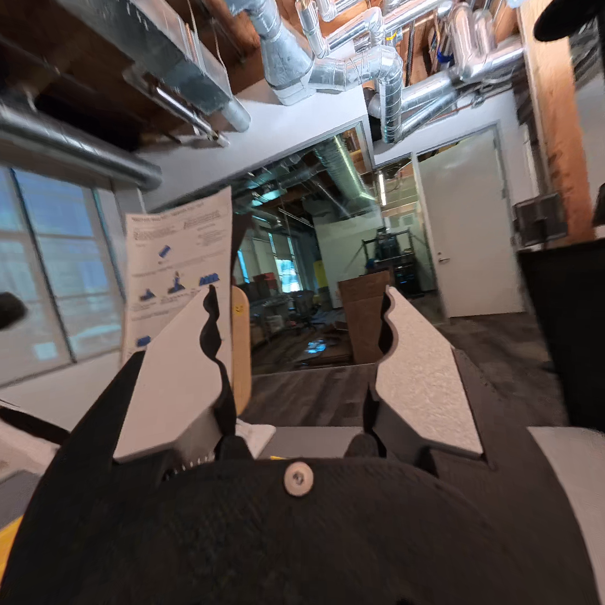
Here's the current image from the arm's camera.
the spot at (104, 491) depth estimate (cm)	5
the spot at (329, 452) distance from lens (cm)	47
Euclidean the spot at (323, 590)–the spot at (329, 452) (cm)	49
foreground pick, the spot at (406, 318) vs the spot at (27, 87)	spot at (406, 318)
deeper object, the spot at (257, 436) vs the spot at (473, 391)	spot at (257, 436)
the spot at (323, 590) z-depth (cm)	4
